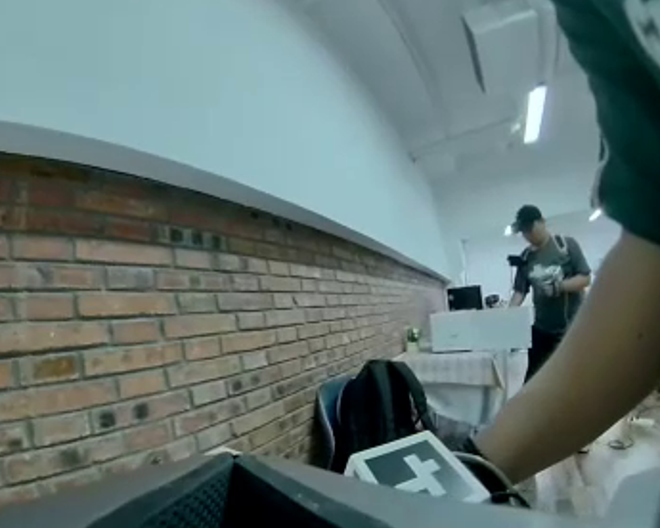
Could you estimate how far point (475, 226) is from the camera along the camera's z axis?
4804mm

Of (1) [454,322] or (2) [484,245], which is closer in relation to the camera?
(1) [454,322]

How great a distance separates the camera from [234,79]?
0.785 meters

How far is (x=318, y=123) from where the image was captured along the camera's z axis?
1254 mm

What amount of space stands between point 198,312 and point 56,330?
336mm

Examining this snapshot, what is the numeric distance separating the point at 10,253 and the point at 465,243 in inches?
218.32

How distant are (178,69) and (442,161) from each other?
4388 millimetres

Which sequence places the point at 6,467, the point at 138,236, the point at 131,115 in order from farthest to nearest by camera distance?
the point at 138,236 > the point at 131,115 > the point at 6,467

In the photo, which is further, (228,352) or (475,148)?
(475,148)

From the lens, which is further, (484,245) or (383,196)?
(484,245)

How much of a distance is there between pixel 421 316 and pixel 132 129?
290.7cm

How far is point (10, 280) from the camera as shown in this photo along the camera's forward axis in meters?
0.291

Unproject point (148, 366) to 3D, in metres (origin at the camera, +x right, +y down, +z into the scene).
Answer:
(-0.367, 0.208, 0.488)

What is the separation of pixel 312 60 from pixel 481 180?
398.6cm

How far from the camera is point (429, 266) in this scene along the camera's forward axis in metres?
2.911

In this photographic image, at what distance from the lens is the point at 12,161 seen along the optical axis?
327 mm

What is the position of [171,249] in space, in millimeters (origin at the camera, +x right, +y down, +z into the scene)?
(-367, -46, 616)

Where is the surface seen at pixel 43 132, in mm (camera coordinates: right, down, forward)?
(-423, -242, 303)

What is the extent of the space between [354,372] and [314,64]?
1605mm

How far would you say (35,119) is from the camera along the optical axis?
28.3 centimetres

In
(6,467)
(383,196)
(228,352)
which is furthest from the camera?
(383,196)

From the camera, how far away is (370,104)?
95.08 inches

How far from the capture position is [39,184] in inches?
14.54
